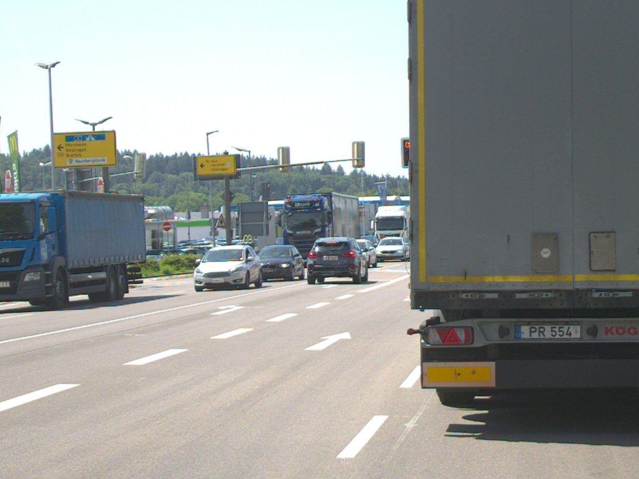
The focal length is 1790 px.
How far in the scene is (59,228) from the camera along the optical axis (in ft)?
152

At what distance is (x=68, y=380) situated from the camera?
19.9 m

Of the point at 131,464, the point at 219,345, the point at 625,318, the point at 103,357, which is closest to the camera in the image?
the point at 131,464

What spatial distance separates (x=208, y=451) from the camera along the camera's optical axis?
13459 mm

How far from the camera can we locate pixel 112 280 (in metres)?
52.2

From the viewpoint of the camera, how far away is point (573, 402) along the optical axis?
56.1ft

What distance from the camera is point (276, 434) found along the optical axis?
14.5 m

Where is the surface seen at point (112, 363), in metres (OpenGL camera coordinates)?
(-2.63, -1.56, -22.73)

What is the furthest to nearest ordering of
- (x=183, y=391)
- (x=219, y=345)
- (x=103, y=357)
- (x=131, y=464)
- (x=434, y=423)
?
(x=219, y=345)
(x=103, y=357)
(x=183, y=391)
(x=434, y=423)
(x=131, y=464)

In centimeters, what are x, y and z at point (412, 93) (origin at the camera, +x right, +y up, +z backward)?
(70, 109, -1353)

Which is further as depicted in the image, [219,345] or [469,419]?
[219,345]

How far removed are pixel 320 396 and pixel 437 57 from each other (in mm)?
5196

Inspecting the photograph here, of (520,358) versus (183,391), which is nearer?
(520,358)

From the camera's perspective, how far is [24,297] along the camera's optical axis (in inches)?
1818

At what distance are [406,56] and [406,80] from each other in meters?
0.20

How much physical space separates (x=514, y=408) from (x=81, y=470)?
5556 mm

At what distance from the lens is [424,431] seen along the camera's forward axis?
47.3 feet

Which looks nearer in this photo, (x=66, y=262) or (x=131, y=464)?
(x=131, y=464)

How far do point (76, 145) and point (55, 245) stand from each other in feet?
82.7

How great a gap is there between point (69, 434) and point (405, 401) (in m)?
3.93

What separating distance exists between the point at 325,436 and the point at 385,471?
83.8 inches

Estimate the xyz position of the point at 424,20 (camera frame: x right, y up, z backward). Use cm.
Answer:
(79, 164, -1356)

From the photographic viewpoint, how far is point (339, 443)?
45.4 ft
